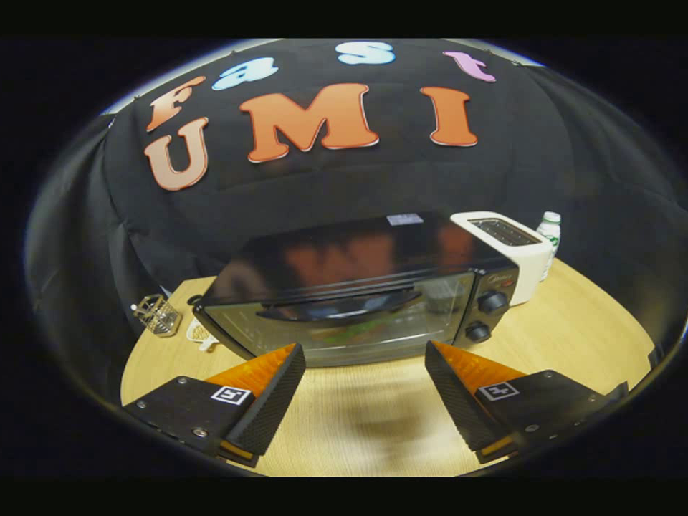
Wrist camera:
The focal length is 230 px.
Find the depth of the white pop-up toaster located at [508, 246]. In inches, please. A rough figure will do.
About 12 in from the camera.
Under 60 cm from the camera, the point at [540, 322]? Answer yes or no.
yes
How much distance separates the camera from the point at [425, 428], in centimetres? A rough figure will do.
About 21 cm from the camera.
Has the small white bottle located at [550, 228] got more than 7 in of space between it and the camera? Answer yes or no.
yes
